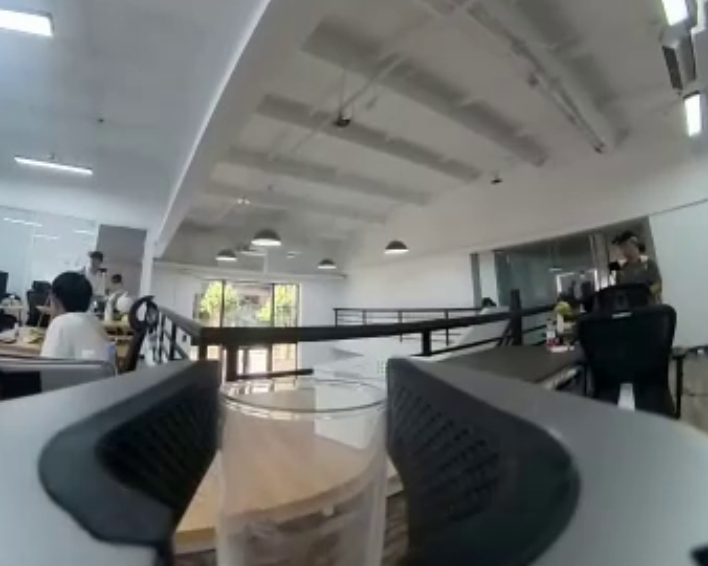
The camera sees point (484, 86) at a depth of 334.2 cm.
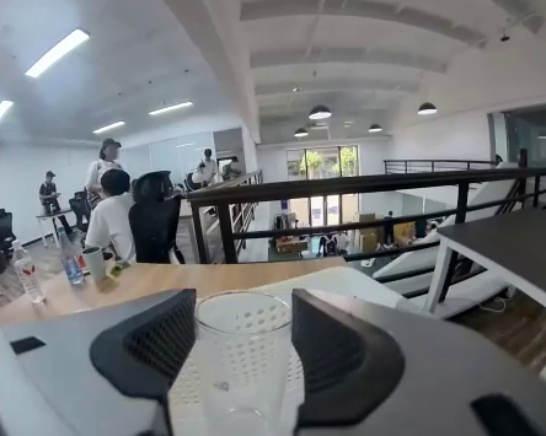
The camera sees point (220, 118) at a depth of 474.6 cm.
